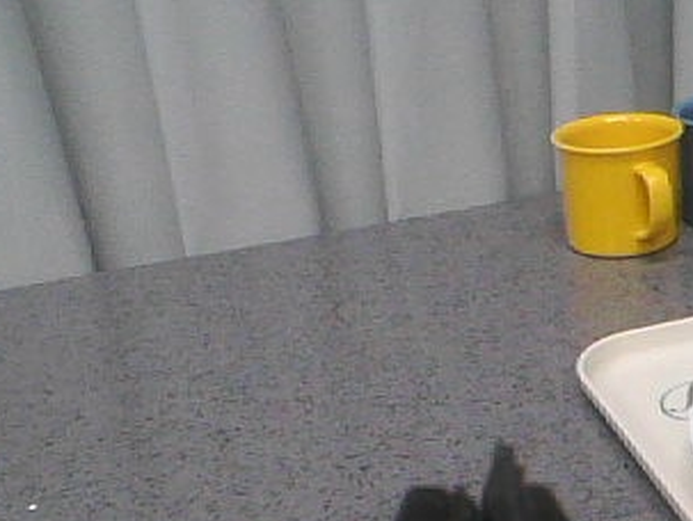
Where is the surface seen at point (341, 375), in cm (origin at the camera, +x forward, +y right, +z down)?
(56.1, -0.2, 5.8)

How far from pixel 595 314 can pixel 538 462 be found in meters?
0.15

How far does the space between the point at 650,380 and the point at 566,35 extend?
31.3 cm

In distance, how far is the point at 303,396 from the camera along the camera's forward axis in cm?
54.6

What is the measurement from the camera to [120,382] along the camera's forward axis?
23.43 inches

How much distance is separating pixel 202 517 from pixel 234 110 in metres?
0.33

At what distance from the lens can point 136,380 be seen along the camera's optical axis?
23.31 inches

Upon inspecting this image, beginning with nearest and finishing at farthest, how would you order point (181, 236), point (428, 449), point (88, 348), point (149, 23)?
1. point (428, 449)
2. point (88, 348)
3. point (149, 23)
4. point (181, 236)

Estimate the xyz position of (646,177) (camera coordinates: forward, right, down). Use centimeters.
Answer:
(61.9, 16.8, -4.7)

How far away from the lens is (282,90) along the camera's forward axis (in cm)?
73.0

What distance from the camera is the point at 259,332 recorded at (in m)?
0.63

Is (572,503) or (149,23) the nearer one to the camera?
(572,503)

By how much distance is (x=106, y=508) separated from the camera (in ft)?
1.56

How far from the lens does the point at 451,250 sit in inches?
27.91

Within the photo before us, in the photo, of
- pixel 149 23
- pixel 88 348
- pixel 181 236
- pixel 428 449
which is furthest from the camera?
pixel 181 236

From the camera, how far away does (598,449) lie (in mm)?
458

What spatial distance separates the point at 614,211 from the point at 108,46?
12.70 inches

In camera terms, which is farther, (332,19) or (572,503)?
(332,19)

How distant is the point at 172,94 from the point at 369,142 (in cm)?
13.0

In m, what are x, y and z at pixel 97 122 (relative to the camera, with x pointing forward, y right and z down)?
(0.731, -0.153, -0.085)

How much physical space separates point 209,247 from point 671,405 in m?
0.37

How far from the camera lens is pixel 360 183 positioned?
769 mm

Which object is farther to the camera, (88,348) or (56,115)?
(56,115)
